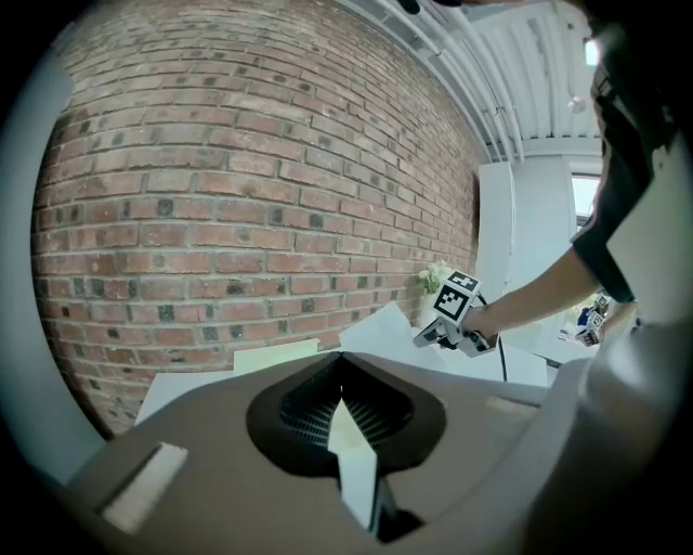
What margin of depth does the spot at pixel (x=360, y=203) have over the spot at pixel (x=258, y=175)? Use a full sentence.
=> The distance from the camera to the spot at pixel (x=360, y=203) minus the distance to the spot at pixel (x=258, y=175) comes out to 17.0cm.
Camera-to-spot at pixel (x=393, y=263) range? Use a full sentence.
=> The range from the camera to the spot at pixel (x=393, y=263) is 63.5cm.
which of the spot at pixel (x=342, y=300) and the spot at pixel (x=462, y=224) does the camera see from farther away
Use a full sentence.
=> Between the spot at pixel (x=342, y=300) and the spot at pixel (x=462, y=224), the object deeper in the scene is the spot at pixel (x=462, y=224).
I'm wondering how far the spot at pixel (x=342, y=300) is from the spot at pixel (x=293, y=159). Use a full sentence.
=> In the real scene, the spot at pixel (x=293, y=159) and the spot at pixel (x=342, y=300) are separated by 43.7cm, point to point.
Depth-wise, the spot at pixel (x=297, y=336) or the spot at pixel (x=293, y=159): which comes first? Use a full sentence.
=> Between the spot at pixel (x=297, y=336) and the spot at pixel (x=293, y=159), the lens is nearest to the spot at pixel (x=293, y=159).
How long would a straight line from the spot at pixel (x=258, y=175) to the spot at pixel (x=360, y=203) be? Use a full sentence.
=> A string stretched from the spot at pixel (x=258, y=175) to the spot at pixel (x=360, y=203) would measure 30.7cm.
